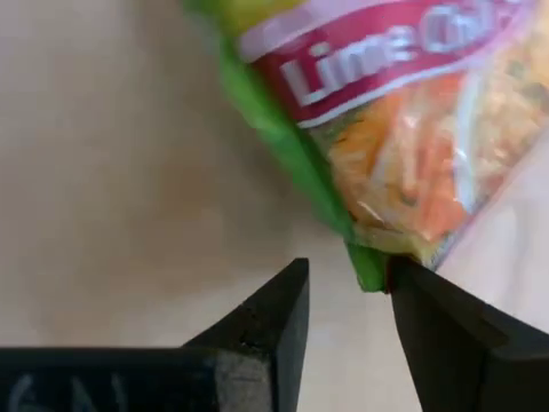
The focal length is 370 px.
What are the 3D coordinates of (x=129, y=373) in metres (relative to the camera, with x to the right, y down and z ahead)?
(-0.014, 0.016, 0.037)

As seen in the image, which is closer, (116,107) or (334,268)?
(116,107)

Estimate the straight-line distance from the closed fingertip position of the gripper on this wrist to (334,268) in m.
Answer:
0.02

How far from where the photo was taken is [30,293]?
93 mm

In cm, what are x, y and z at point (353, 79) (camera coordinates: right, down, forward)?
(1.6, -2.6, 7.5)

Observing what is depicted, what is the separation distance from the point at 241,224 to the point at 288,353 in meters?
0.04

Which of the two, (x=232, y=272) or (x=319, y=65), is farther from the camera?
(x=232, y=272)

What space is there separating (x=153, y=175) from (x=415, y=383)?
81 mm

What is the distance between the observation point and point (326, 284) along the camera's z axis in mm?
124

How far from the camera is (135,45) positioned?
0.09 meters

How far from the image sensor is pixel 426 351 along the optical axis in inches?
3.03

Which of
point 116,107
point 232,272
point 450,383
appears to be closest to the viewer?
point 450,383

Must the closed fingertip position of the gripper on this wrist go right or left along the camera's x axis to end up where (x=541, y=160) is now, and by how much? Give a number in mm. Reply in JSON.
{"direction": "right", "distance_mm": 96}

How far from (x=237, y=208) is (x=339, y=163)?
36 mm

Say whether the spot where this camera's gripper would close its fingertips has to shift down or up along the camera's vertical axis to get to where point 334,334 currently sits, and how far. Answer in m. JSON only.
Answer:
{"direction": "down", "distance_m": 0.027}

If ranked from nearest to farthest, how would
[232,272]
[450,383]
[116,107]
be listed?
1. [450,383]
2. [116,107]
3. [232,272]

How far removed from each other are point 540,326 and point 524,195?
82 mm

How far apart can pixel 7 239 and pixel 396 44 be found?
0.10 m

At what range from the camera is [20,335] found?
94 millimetres

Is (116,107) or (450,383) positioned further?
(116,107)

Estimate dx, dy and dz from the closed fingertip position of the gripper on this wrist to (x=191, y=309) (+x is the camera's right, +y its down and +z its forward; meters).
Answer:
(-0.045, 0.011, 0.001)

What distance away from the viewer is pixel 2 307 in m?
0.09

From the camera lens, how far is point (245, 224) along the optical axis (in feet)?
0.35

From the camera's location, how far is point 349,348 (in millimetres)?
135

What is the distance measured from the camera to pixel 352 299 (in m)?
0.13

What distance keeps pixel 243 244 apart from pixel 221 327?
4.5cm

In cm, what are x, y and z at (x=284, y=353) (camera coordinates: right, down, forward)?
(0.2, 2.6, 6.5)
